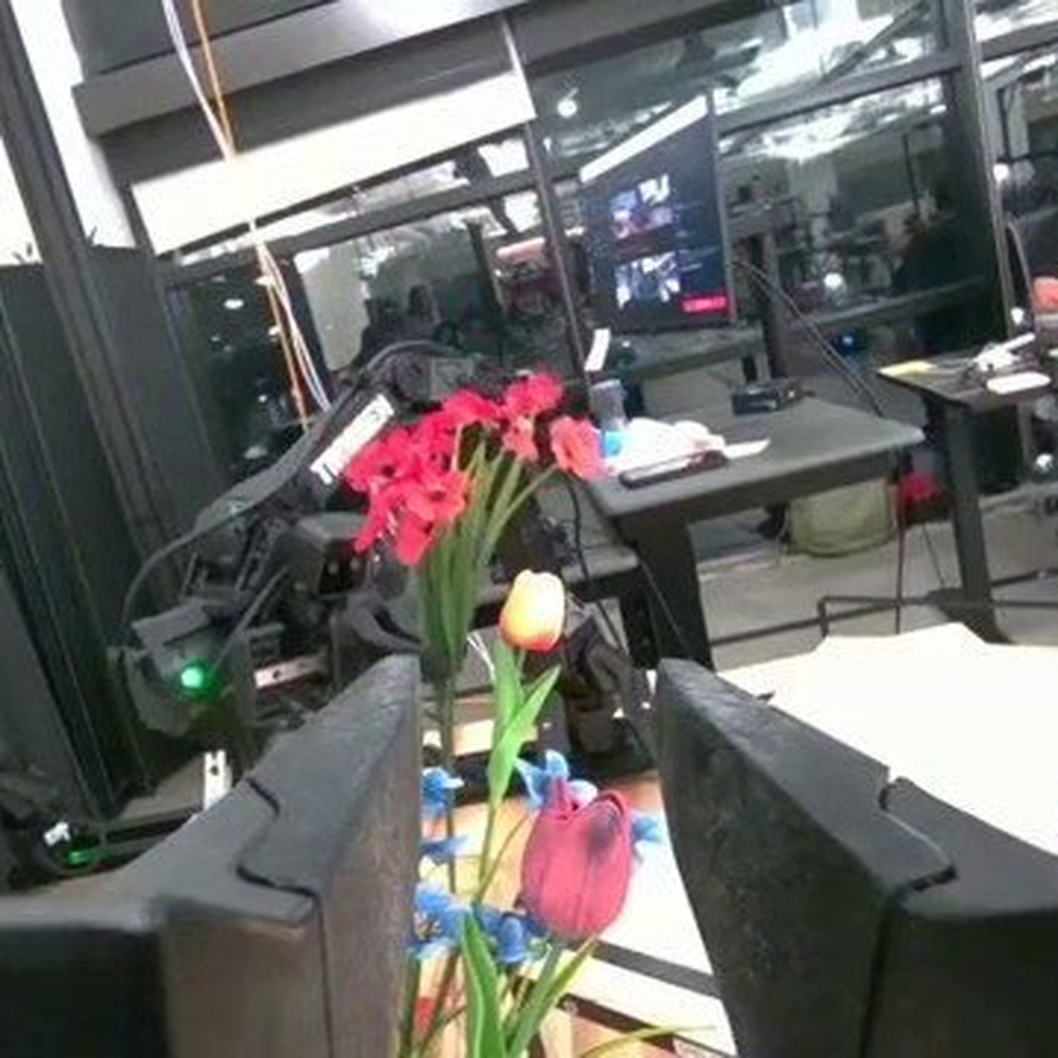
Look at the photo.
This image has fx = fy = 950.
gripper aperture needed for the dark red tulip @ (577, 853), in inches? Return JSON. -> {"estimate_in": 1.3}
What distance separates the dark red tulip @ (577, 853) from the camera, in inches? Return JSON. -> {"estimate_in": 12.0}
